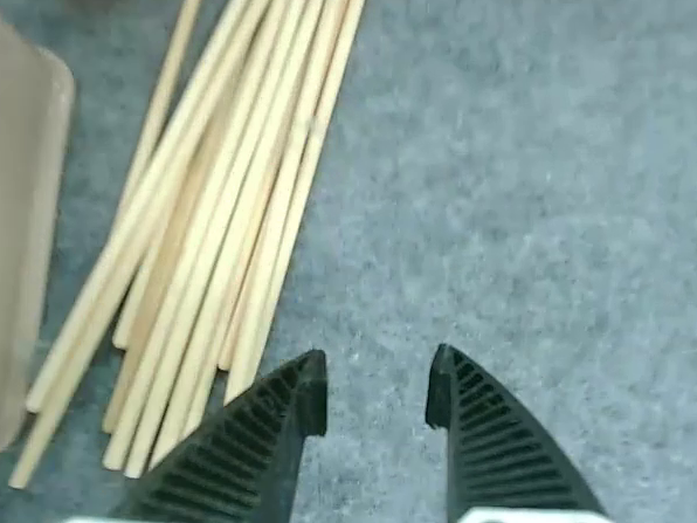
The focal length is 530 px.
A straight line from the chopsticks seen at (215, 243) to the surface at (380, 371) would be 72 millimeters long.
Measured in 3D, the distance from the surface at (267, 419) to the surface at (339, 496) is 79 millimeters.
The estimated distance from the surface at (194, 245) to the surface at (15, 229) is 62 millimeters.
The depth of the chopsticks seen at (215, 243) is 184 millimeters.
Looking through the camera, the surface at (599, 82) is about 201 millimeters away.
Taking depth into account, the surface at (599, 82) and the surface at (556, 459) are 164 millimeters apart.
